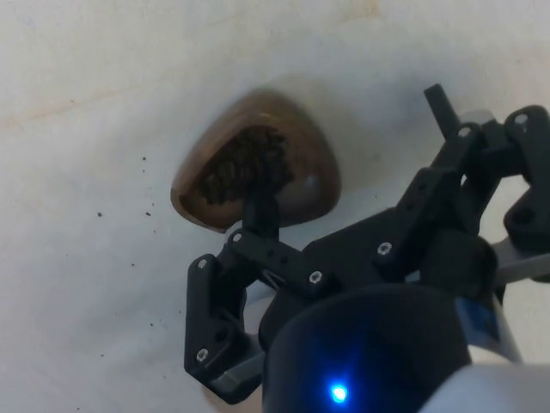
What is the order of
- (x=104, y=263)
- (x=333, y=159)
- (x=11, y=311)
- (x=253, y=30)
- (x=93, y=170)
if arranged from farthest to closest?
(x=11, y=311)
(x=104, y=263)
(x=93, y=170)
(x=333, y=159)
(x=253, y=30)

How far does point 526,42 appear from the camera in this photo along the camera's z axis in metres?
0.231

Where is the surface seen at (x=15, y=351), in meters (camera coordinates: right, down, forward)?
(-0.218, 0.114, 0.442)

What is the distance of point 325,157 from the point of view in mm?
261

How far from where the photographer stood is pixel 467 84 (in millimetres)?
247

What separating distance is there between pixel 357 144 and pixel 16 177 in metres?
0.202

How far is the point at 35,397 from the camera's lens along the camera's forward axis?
490 mm

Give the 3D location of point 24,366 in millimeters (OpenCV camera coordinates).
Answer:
(-218, 131, 457)

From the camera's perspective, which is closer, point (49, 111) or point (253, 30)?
point (253, 30)

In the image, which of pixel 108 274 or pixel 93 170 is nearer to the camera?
pixel 93 170

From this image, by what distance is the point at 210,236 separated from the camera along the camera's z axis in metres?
0.330

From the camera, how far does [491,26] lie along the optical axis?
0.750ft

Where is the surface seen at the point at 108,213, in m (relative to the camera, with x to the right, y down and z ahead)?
(-0.104, -0.001, 0.327)

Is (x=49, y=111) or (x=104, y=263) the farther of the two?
(x=104, y=263)

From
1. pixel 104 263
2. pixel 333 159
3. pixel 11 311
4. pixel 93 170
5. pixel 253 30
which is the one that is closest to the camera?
pixel 253 30

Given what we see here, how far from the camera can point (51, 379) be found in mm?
465

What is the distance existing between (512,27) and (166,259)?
0.239 meters

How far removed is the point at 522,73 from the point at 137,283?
0.269 metres

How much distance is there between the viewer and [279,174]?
286 millimetres

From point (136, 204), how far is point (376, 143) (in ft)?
0.487

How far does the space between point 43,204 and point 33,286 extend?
0.085 meters

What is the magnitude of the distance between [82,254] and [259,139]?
0.161m

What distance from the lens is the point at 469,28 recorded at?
0.230m
